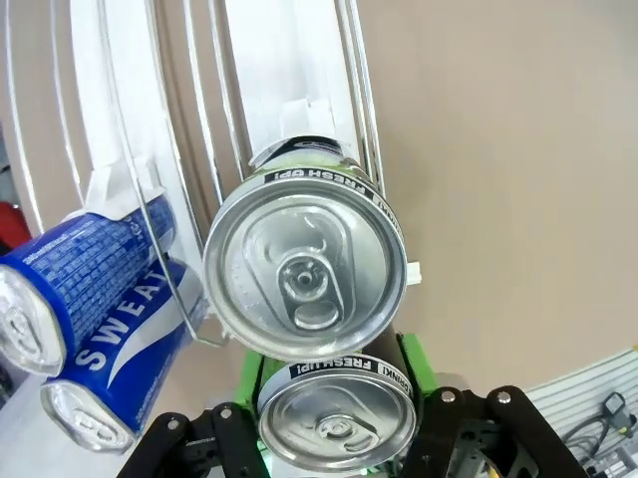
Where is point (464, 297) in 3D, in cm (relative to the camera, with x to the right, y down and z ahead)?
(10.8, 3.1, 26.7)

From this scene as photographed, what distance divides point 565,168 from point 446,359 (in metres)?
0.186

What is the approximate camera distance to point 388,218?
0.089 m

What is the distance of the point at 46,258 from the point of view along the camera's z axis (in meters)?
0.113

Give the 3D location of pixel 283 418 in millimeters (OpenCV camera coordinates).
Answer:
(-14, 52, 108)

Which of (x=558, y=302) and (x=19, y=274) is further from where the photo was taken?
(x=558, y=302)

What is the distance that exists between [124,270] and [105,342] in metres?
0.037

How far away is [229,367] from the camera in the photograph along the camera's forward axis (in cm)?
28.9

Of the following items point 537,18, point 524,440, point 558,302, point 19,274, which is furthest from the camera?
point 558,302

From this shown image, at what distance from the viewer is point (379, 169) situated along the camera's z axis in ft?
0.738

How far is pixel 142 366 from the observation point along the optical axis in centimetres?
15.4

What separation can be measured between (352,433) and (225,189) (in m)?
0.174

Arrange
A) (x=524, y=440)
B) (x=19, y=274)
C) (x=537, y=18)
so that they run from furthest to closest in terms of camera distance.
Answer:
(x=537, y=18) > (x=19, y=274) > (x=524, y=440)

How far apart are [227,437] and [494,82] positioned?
24.7 centimetres

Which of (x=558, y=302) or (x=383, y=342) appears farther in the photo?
(x=558, y=302)

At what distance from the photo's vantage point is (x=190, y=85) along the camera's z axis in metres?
0.200

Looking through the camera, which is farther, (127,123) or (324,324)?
(127,123)

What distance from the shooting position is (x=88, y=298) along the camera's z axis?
12.8cm

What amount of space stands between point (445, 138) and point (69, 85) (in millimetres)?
269

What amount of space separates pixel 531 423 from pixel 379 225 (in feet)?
0.234

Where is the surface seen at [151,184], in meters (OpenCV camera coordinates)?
(-0.114, -0.048, 0.213)

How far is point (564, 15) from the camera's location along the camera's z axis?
179 millimetres

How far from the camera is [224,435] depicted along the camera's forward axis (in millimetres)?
91
